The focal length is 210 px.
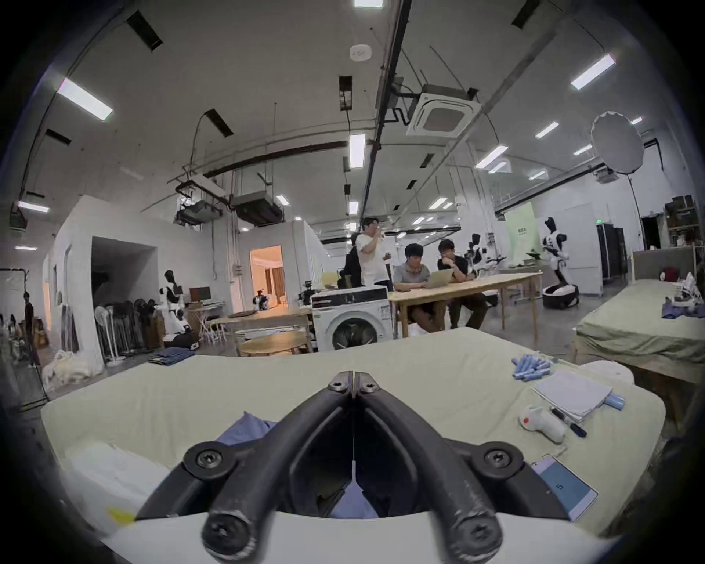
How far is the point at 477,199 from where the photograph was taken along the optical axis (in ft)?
18.75

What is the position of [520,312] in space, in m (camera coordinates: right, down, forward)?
(2.909, 0.525, 2.842)

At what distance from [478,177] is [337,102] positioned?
507.3cm

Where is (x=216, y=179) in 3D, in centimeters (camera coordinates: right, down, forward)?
(-435.8, -331.0, 525.7)

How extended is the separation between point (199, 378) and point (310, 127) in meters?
6.13

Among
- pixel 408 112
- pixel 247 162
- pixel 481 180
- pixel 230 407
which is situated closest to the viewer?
pixel 230 407

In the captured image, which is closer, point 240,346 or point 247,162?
point 240,346

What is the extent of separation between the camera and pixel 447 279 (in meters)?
2.00

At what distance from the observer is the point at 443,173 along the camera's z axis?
6950 millimetres

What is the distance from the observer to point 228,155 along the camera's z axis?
4671 millimetres

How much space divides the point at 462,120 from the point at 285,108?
400.4 cm

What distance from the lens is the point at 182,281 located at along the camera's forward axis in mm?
4316

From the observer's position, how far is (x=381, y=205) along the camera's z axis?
9874 millimetres

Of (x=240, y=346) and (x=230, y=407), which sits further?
(x=240, y=346)

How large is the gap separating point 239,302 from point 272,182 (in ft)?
15.38

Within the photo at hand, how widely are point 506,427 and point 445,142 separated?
8078mm

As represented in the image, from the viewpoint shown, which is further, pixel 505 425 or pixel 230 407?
pixel 230 407

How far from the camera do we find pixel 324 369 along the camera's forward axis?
82.3 cm

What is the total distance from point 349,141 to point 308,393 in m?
3.91

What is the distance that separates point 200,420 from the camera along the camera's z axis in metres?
0.41

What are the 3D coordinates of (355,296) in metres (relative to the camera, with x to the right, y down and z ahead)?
(0.020, 0.106, 1.536)

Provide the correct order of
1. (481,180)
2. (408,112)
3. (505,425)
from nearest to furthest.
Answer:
(505,425) → (408,112) → (481,180)

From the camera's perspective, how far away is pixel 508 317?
9.118 feet
